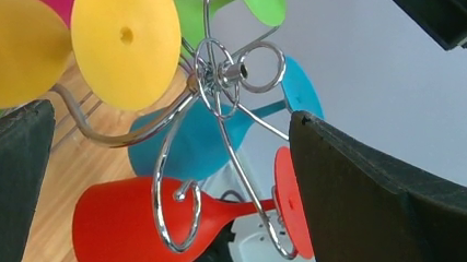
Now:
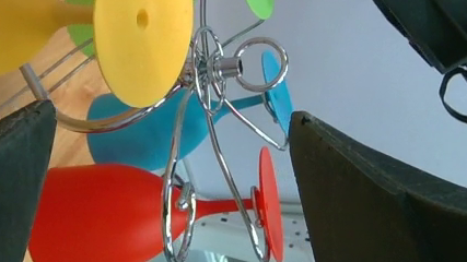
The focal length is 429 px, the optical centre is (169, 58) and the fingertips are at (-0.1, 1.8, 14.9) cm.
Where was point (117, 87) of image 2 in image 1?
[103, 95]
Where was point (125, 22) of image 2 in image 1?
[107, 40]
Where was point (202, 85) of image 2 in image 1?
[211, 93]
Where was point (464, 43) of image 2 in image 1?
[464, 16]
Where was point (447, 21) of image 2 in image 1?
out of view
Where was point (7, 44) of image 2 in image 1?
[25, 72]
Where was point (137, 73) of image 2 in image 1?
[124, 83]
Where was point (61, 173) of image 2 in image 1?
[101, 187]
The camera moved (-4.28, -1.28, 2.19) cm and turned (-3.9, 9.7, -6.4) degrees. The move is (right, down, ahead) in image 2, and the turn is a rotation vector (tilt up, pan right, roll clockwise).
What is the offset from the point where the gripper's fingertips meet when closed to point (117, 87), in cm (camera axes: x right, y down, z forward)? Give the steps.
Match in image 1: (103, 95)
Lens distortion: small
Corrected for the turn = (103, 95) rotated by (3.9, -9.7, 6.4) degrees = (24, 55)
Disparity in x = 24 - 117 = -93 px
Pixels from centre = 24 - 169 = -145 px
Depth = (focal length * move right - pixels from centre * move ahead) / disparity = (429 * (-4.28) - (-145) * 2.19) / (-93) = (-1836.12 - (-317.55)) / (-93) = -1518.57 / (-93) = 16.3 cm
Right of the camera = (x - centre x) * depth / focal length = (117 - 169) * 16.3 / 429 = -2.0 cm
Down from the camera = (y - centre y) * depth / focal length = (87 - 58) * 16.3 / 429 = 1.1 cm
From the fingertips = (right, down, depth) - fingertips = (-2.0, 1.1, 16.3) - (-0.1, 1.8, 14.9) = (-1.9, -0.7, 1.4) cm
Would closing now pinch that exact spot? maybe
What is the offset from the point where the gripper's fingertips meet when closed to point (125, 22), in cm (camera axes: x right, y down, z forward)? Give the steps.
Match in image 1: (107, 40)
Lens distortion: small
Corrected for the turn = (107, 40) rotated by (3.9, -9.7, 6.4) degrees = (34, -2)
Disparity in x = 34 - 125 = -91 px
Pixels from centre = 34 - 169 = -135 px
Depth = (focal length * move right - pixels from centre * move ahead) / disparity = (429 * (-4.28) - (-135) * 2.19) / (-91) = (-1836.12 - (-295.65)) / (-91) = -1540.47 / (-91) = 16.9 cm
Right of the camera = (x - centre x) * depth / focal length = (125 - 169) * 16.9 / 429 = -1.7 cm
Down from the camera = (y - centre y) * depth / focal length = (22 - 58) * 16.9 / 429 = -1.4 cm
From the fingertips = (right, down, depth) - fingertips = (-1.7, -1.4, 16.9) - (-0.1, 1.8, 14.9) = (-1.6, -3.2, 2.0) cm
Would closing now pinch that exact spot? no
